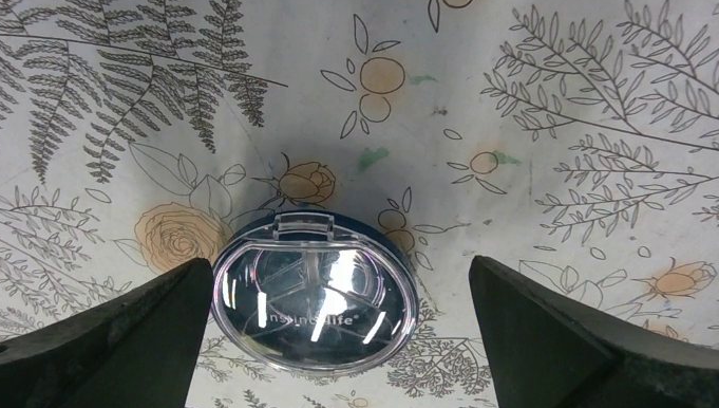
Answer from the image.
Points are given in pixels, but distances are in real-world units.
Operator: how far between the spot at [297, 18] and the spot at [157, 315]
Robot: I get 8.5 cm.
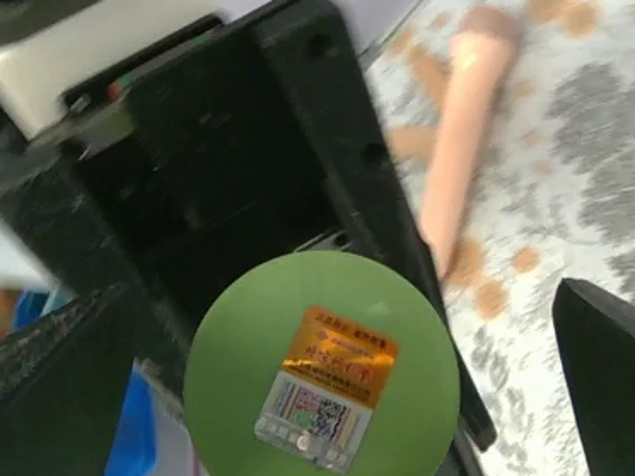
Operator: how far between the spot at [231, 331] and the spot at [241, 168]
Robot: I get 7.6 cm.
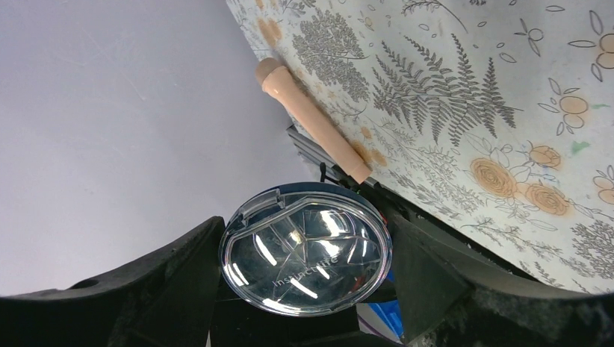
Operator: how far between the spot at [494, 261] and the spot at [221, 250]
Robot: I get 31.7 cm.
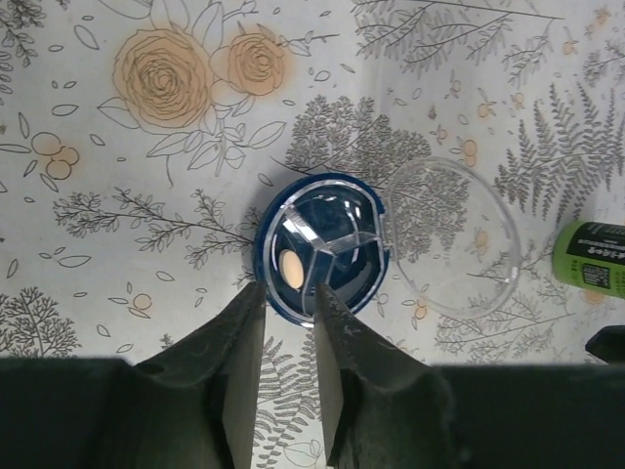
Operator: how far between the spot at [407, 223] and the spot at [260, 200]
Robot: I get 9.2 cm.
